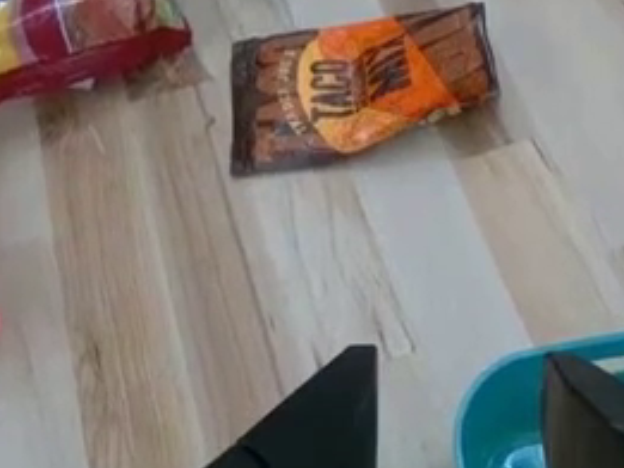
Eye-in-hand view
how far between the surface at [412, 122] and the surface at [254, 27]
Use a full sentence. The distance separating the surface at [412, 122] and the surface at [254, 27] is roughly 4in.
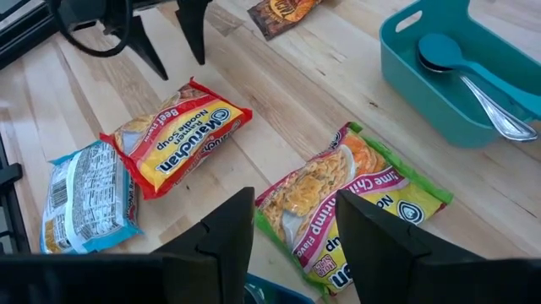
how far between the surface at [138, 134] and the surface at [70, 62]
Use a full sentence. The distance separating the surface at [138, 134] and the surface at [70, 62] is roughly 12in.
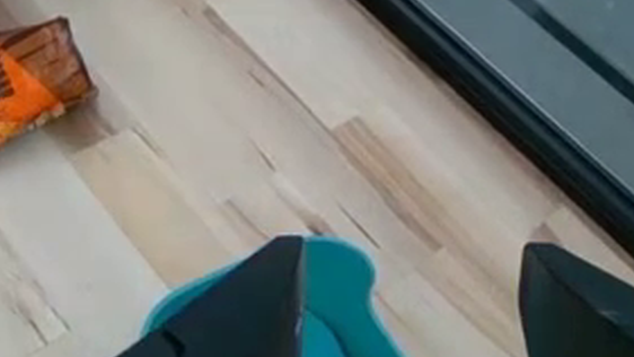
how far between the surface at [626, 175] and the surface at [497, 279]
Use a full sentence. The distance separating the surface at [626, 175] and the surface at [497, 279] is roughly 64in.
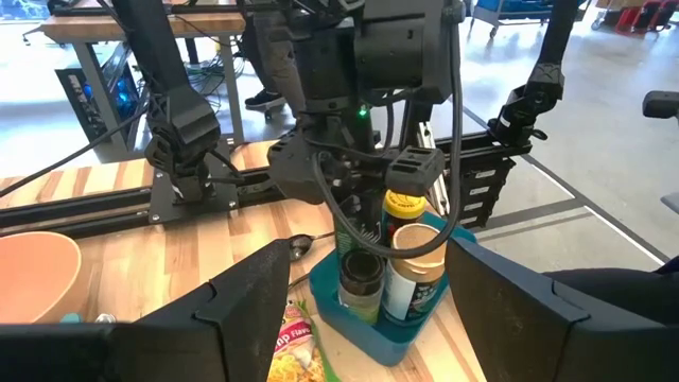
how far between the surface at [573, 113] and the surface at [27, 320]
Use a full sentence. The distance separating the surface at [573, 113] and the surface at [27, 320] is roughly 131in.
